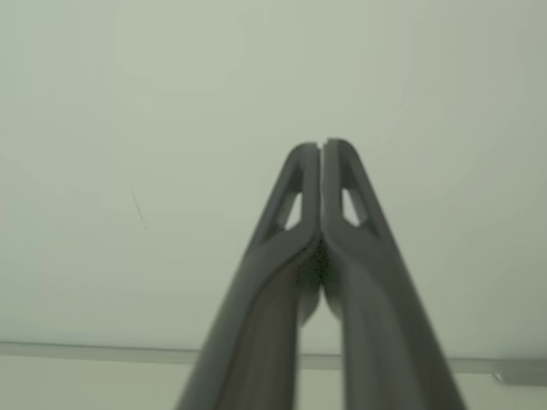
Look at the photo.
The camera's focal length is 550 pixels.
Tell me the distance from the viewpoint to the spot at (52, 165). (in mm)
About 841 millimeters
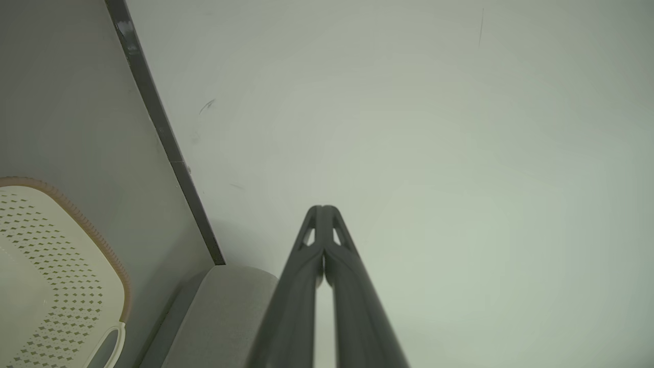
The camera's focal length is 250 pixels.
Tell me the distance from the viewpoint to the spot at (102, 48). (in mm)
About 553 millimeters
